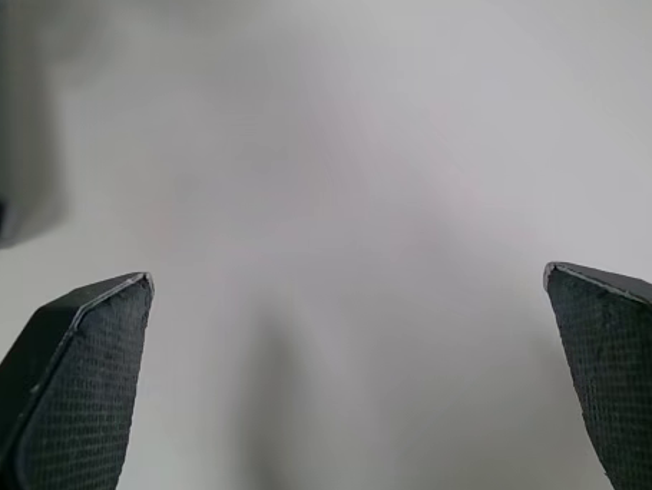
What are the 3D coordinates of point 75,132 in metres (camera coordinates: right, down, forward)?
(-0.089, -0.040, 0.195)

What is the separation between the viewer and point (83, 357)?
0.225 feet

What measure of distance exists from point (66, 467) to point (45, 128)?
16.2cm

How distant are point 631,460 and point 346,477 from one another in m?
0.079

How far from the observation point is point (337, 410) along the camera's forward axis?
15.2cm

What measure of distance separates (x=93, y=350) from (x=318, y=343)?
0.095 meters

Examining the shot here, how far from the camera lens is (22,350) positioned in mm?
64

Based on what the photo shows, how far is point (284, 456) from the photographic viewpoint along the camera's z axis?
0.466ft

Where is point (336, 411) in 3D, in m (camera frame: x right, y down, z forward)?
(0.003, 0.045, 0.151)

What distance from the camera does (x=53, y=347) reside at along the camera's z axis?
0.064 m

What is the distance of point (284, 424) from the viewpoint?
0.147m

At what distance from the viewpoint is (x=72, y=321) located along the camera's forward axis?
0.223 ft

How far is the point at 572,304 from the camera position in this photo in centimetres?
9.4

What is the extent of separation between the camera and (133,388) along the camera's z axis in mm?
89

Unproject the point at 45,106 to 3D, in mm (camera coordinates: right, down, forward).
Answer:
(-102, -50, 199)
